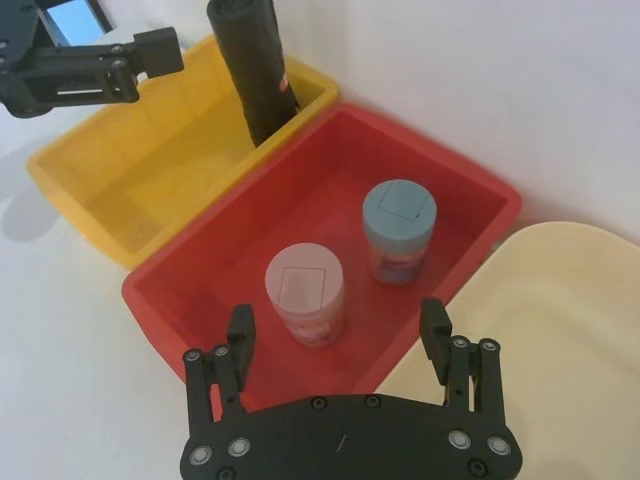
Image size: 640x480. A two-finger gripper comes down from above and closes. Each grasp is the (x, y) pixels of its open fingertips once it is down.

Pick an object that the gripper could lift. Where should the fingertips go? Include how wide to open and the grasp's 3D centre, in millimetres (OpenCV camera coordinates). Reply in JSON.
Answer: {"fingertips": [[265, 316], [357, 272]], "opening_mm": 70, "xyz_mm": [-7, 38, 271]}

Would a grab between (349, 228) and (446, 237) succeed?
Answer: Yes

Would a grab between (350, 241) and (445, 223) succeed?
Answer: Yes

